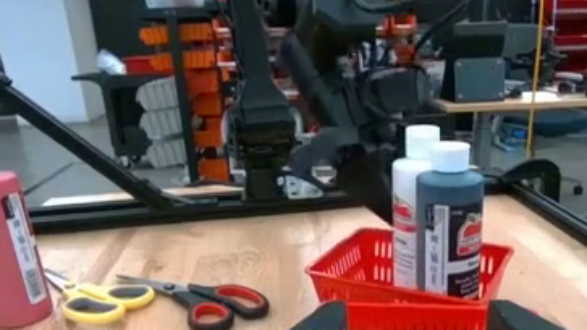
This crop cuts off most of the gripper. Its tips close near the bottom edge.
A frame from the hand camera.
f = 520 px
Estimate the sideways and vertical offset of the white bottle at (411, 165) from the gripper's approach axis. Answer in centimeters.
2.3 centimeters right / 3.5 centimeters down.
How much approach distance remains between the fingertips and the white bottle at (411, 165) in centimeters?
Roughly 28.1 centimeters.
